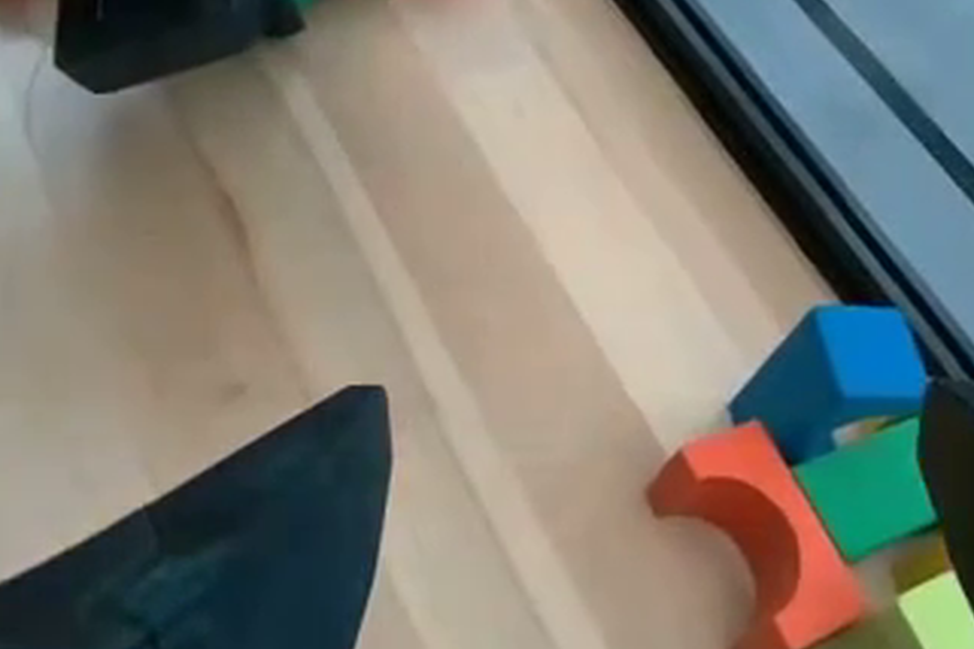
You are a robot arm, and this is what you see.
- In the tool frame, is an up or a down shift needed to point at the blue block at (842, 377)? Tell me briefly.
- Shift down.
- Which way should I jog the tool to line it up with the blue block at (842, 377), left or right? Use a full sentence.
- Compared with the jaws, the blue block at (842, 377) is off to the right.
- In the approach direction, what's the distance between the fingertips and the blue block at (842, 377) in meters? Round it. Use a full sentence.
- Moving straight along its axis, the tool tip reaches the level of the blue block at (842, 377) after 0.14 meters.
